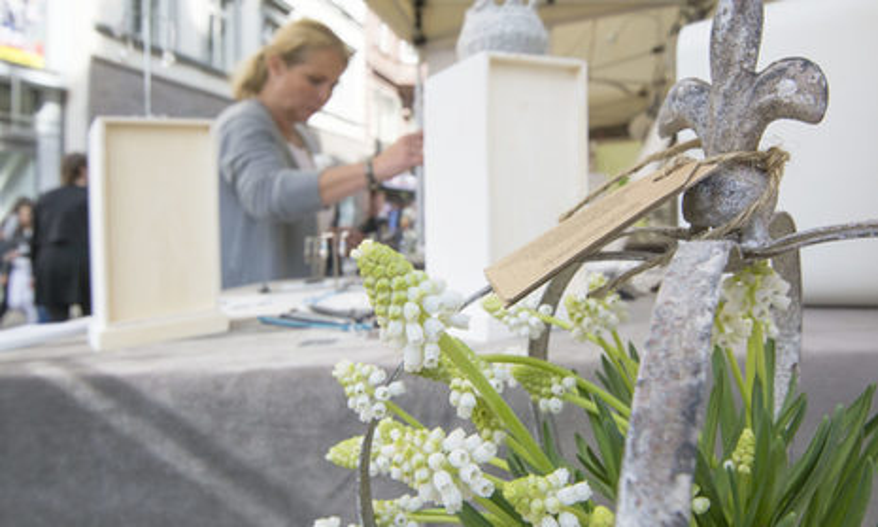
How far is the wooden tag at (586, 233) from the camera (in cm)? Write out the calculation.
Endpoints: (492, 291), (696, 162)
Real size ~ 7.4 cm
Apparent size = sqrt((696 - 492)**2 + (291 - 162)**2) = 241 px
Focal length ~ 550 px
Distance = focal length * real size / apparent size = 550 * 7.4 / 241 = 16.9 cm
